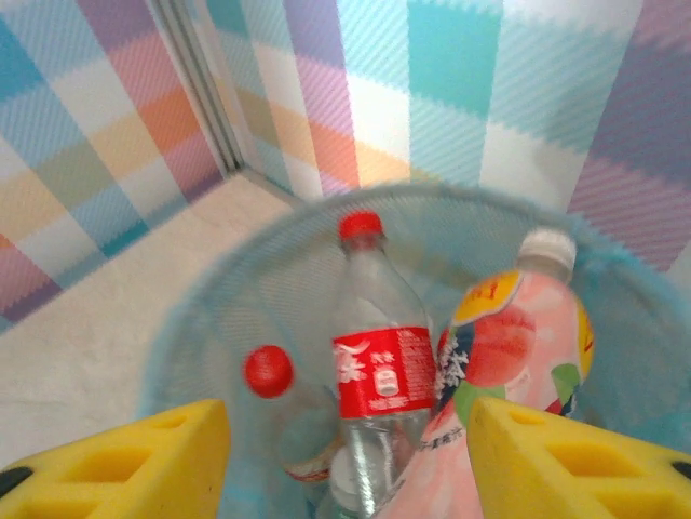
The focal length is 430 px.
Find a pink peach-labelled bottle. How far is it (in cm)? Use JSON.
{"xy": [507, 357], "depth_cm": 18.5}
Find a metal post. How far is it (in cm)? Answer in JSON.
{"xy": [194, 76], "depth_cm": 69.0}
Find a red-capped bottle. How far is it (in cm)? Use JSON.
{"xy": [270, 373], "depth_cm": 25.1}
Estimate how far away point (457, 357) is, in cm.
20.0
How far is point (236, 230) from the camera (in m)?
0.69
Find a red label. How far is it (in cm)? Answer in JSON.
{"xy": [380, 373], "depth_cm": 23.2}
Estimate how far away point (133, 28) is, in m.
0.61
